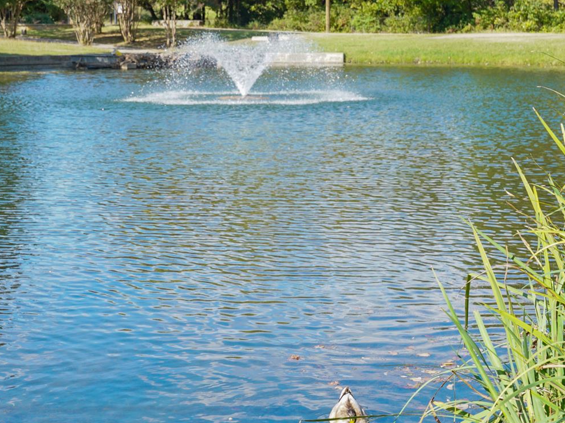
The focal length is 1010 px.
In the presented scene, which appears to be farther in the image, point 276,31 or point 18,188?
point 276,31

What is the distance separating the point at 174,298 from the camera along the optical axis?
7.12 meters

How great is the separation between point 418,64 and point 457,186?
23237 mm

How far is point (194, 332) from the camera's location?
6.35m

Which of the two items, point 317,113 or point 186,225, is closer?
point 186,225

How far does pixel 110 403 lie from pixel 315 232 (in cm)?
424

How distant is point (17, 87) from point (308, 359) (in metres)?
21.5

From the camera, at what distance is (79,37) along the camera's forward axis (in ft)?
157

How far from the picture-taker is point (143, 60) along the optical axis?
3642 centimetres

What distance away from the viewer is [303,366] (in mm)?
5715

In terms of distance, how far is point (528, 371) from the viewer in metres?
3.21

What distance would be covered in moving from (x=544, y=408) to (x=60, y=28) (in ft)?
183

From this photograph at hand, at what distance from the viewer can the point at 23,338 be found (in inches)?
247

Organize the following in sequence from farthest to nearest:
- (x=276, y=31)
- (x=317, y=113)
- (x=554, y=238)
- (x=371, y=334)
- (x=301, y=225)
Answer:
1. (x=276, y=31)
2. (x=317, y=113)
3. (x=301, y=225)
4. (x=371, y=334)
5. (x=554, y=238)

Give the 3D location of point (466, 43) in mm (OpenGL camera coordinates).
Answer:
(6876, 6321, -37817)

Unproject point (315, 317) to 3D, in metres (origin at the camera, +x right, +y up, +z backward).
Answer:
(0.22, -0.69, -6.66)

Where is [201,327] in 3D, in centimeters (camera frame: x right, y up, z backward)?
(-52, -74, -646)

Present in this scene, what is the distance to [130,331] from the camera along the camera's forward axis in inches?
251

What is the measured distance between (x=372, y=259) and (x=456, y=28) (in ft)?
152

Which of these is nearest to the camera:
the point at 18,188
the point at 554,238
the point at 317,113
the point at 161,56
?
the point at 554,238

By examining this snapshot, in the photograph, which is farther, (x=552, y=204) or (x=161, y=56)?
(x=161, y=56)

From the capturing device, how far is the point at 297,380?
550cm

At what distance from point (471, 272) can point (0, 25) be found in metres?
53.4
